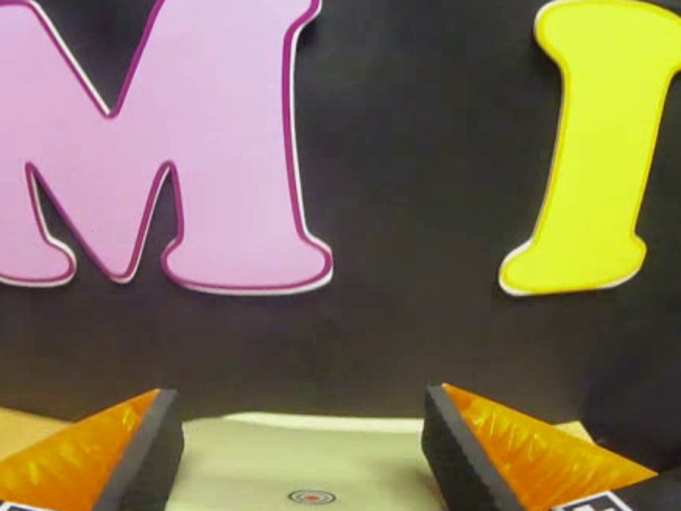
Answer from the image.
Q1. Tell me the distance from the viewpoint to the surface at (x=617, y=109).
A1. Maybe 35.4 centimeters.

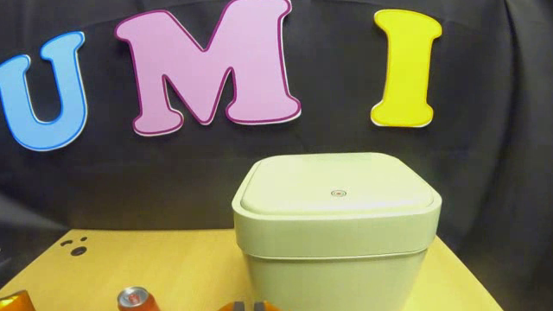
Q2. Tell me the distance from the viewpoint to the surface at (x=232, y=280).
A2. Maybe 51.1 centimeters.

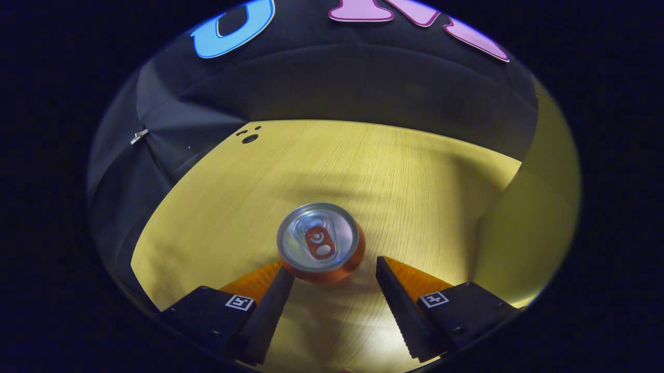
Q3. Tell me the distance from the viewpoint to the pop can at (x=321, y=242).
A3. Maybe 10.0 centimeters.

